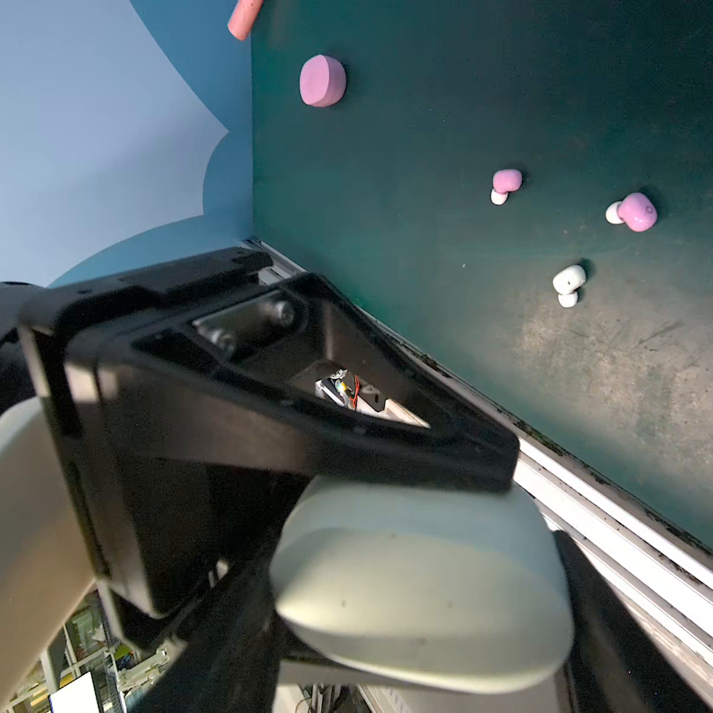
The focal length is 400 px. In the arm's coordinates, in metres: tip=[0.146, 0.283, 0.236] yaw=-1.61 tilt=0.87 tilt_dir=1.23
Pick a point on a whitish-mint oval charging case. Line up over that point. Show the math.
Whitish-mint oval charging case: pixel (420, 587)
Spot straight below the gripper: (397, 553)
Error right in the picture ~ 0.017 m
Error up in the picture ~ 0.011 m (measured parallel to the ground, though from here the point appears below the landing spot)
Picture right, in the arm's axes = (cos(yaw), sin(yaw)) = (cos(-1.61), sin(-1.61)) = (-0.039, -0.999)
Picture up, in the arm's axes = (-sin(yaw), cos(yaw)) = (0.999, -0.039)
Move = error right * picture right + error up * picture up = 0.017 * (-0.039, -0.999) + 0.011 * (0.999, -0.039) = (0.010, -0.017) m
Target = tip + move = (0.146, 0.283) + (0.010, -0.017) = (0.156, 0.266) m
Length of the move = sqrt(0.010**2 + (-0.017)**2) = 0.01972 m
Lined up before the move (within 0.02 m)? 0.01972 < 0.02, so yes
